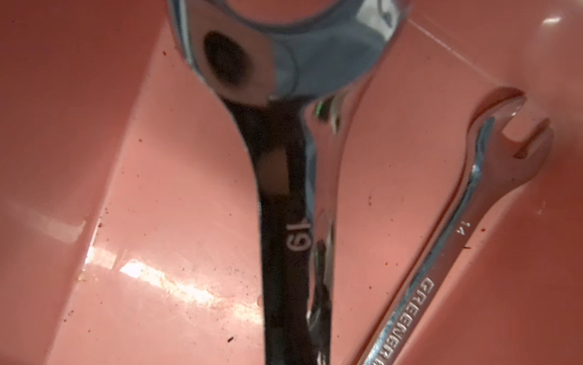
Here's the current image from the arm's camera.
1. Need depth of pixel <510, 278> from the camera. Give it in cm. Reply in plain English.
The z-distance from the camera to pixel <510, 278> is 13.4 cm.
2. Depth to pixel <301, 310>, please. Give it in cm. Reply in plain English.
From where the picture was taken, pixel <301, 310> is about 7.1 cm away.
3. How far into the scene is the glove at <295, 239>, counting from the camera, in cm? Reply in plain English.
I can't answer that: there isn't a glove in the photo.
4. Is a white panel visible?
no
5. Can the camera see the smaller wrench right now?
yes
